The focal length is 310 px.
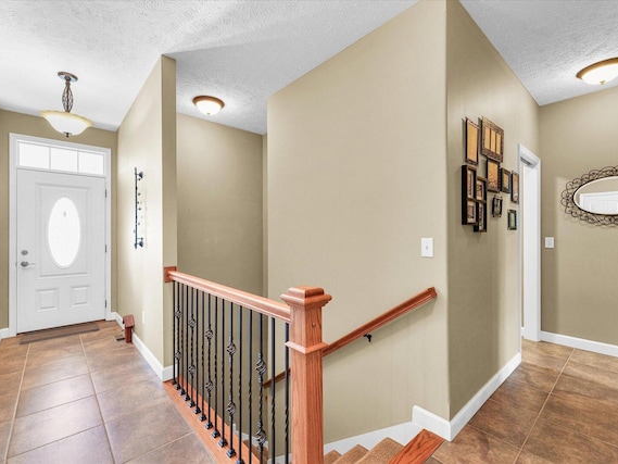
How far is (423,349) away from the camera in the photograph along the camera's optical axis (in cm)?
204

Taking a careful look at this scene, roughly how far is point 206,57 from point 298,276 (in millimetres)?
2125

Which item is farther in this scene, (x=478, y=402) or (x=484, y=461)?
(x=478, y=402)

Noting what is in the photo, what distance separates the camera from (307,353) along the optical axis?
1.22m

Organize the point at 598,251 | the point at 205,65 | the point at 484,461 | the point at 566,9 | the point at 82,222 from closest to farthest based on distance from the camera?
the point at 484,461 < the point at 566,9 < the point at 205,65 < the point at 598,251 < the point at 82,222

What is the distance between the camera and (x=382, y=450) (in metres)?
1.99

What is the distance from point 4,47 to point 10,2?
0.67 m

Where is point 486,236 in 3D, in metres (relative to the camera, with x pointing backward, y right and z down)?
(-2.43, 1.33, 0.03)

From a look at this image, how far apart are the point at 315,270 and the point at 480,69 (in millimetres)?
2004

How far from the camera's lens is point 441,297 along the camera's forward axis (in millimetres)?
1952

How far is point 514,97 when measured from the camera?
298 cm

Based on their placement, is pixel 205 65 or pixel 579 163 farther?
pixel 579 163

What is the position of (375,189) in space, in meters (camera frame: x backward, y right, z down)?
(-2.32, 0.48, -0.31)

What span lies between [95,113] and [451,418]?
4.72m

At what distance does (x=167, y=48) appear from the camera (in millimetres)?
2499

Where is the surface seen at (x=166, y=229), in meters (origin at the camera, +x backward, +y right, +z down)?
(-2.58, -1.20, -0.02)

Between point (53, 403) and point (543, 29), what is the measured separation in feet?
14.7

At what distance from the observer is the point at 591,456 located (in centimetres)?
184

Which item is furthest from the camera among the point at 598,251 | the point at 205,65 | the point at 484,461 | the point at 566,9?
the point at 598,251

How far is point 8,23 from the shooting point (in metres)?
2.15

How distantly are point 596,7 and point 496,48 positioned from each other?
0.58 meters

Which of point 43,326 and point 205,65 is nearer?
point 205,65

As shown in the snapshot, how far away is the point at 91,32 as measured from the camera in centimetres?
226
